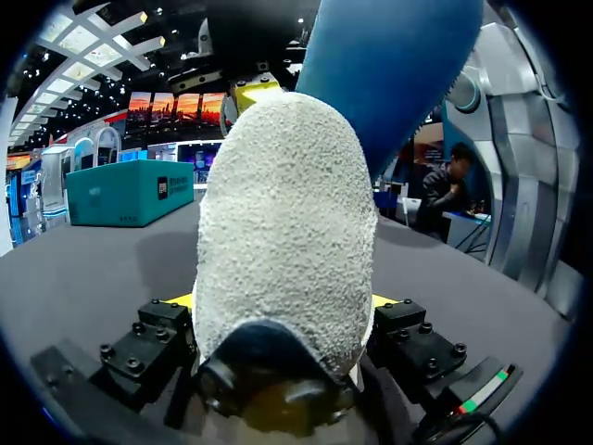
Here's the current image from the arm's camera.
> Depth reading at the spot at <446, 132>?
152.6 cm.
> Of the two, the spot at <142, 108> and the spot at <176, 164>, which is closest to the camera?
The spot at <176, 164>.
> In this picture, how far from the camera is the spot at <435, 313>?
12.6 cm.
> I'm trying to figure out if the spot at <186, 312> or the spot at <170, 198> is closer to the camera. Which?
The spot at <186, 312>.
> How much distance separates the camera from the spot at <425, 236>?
35.6 cm.
